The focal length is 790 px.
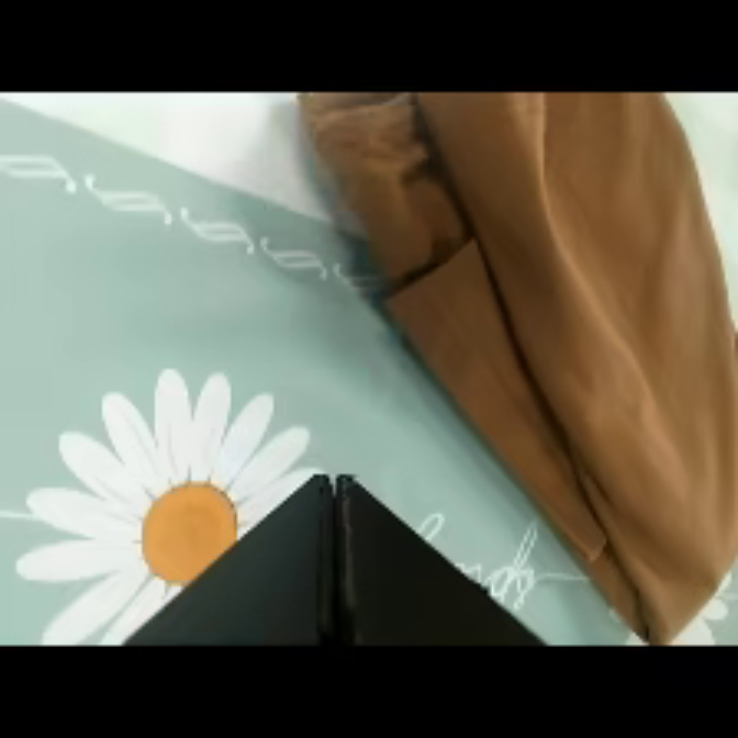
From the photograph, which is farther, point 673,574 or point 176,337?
point 673,574

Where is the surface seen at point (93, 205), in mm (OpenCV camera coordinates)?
(-85, -60, 268)

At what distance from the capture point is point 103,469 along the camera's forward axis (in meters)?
0.268

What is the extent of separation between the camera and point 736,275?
489 mm

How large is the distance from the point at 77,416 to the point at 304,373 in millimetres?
90

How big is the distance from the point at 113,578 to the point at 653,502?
245 millimetres

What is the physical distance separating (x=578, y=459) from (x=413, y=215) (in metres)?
0.137

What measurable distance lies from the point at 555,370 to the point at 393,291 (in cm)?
7.8

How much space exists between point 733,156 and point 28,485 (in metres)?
0.451

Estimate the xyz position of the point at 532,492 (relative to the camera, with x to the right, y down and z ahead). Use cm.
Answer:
(9.0, 5.3, 37.9)

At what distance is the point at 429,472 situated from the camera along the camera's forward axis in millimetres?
351

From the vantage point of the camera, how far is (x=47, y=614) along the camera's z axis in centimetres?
25.7

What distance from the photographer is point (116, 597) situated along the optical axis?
269mm

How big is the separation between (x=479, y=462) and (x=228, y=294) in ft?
0.479

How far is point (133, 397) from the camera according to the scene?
0.274m

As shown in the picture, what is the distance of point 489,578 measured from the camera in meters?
0.372

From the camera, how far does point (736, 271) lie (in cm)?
48.9

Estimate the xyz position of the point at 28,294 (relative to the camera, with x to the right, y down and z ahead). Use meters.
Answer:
(-0.102, -0.028, 0.255)

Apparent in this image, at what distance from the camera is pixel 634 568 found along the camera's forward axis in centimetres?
39.3
